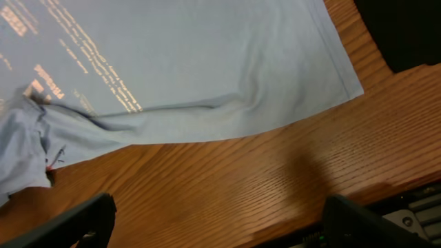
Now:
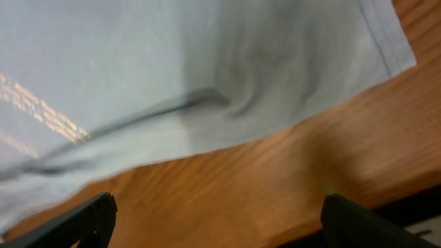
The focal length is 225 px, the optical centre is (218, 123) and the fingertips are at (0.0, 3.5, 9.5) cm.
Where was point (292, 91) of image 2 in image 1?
[287, 101]
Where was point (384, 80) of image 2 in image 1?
[345, 101]
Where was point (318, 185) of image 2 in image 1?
[298, 182]
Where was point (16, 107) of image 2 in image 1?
[102, 79]
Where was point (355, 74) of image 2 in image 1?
[327, 95]
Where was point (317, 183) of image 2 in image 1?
[297, 180]
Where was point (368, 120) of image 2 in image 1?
[335, 131]
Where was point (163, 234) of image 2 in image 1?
[165, 213]
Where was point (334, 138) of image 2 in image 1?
[312, 141]
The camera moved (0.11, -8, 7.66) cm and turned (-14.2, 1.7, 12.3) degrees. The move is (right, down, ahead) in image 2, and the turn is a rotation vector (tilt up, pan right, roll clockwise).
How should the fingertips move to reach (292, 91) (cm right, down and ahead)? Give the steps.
Same point in image 1: (287, 101)
Lens distortion: small
Corrected for the turn = (287, 101) rotated by (14.2, -1.7, -12.3) degrees = (271, 28)
Parallax in y = 28 - 91 = -63 px
Pixels from centre = 28 - 123 = -95 px
Depth = (focal length * move down - pixels from centre * move ahead) / parallax = (225 * (-8) - (-95) * 7.66) / (-63) = (-1800 - (-727.7)) / (-63) = -1072.3 / (-63) = 17.0 cm
Right of the camera = (x - centre x) * depth / focal length = (292 - 218) * 17.0 / 225 = 5.6 cm
Down from the camera = (y - centre y) * depth / focal length = (91 - 123) * 17.0 / 225 = -2.4 cm
Offset = (right, down, depth) - fingertips = (5.6, -2.4, 17.0) - (0.0, 3.5, 9.5) = (5.6, -5.9, 7.5) cm
Would the fingertips close on that exact spot? no
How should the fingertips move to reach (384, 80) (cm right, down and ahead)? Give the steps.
Same point in image 1: (345, 101)
Lens distortion: small
Corrected for the turn = (345, 101) rotated by (14.2, -1.7, -12.3) degrees = (331, 15)
Parallax in y = 15 - 80 = -65 px
Pixels from centre = 15 - 123 = -108 px
Depth = (focal length * move down - pixels from centre * move ahead) / parallax = (225 * (-8) - (-108) * 7.66) / (-65) = (-1800 - (-827.28)) / (-65) = -972.72 / (-65) = 15.0 cm
Right of the camera = (x - centre x) * depth / focal length = (384 - 218) * 15.0 / 225 = 11.1 cm
Down from the camera = (y - centre y) * depth / focal length = (80 - 123) * 15.0 / 225 = -2.9 cm
Offset = (right, down, depth) - fingertips = (11.1, -2.9, 15.0) - (0.0, 3.5, 9.5) = (11.1, -6.4, 5.5) cm
Would the fingertips close on that exact spot? no
